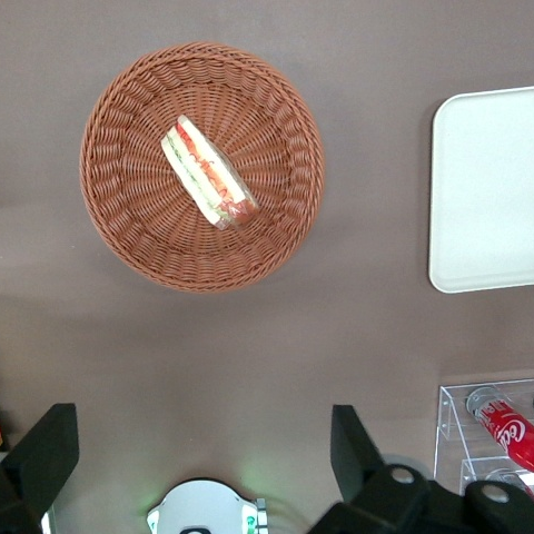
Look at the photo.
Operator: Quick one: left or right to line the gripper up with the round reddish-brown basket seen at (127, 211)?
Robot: left
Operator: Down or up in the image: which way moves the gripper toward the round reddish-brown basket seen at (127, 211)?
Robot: up
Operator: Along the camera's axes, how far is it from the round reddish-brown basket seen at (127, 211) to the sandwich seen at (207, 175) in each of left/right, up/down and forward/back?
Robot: 11.2 cm to the right, 2.6 cm up and 9.6 cm back
